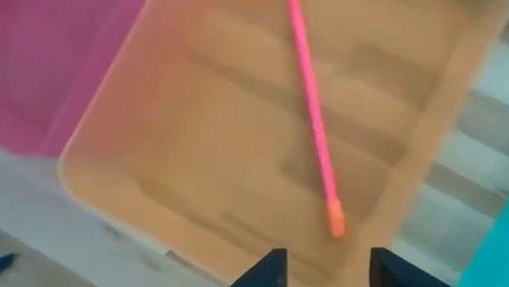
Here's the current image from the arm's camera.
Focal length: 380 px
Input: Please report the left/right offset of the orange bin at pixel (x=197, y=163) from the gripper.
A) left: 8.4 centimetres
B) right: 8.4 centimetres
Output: A
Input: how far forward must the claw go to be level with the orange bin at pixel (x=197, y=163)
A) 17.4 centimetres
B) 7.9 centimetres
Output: A
